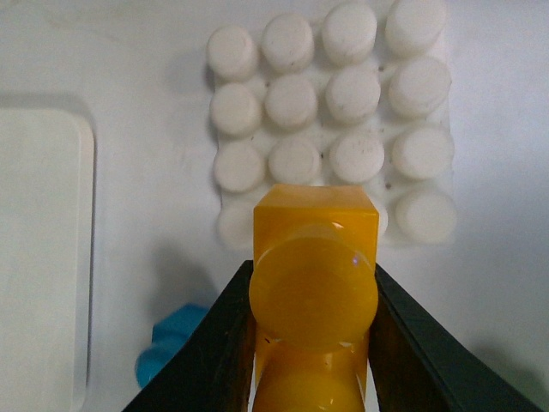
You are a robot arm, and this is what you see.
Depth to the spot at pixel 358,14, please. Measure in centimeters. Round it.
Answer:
About 16 centimeters from the camera.
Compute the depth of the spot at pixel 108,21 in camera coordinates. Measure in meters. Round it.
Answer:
That's 0.23 meters.
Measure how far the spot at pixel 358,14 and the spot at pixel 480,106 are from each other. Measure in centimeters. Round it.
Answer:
8 centimeters or so.
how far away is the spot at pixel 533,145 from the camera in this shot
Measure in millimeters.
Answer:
Depth: 173 millimeters.
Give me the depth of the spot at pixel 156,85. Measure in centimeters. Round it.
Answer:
22 centimeters, roughly.
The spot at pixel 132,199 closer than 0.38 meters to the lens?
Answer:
Yes
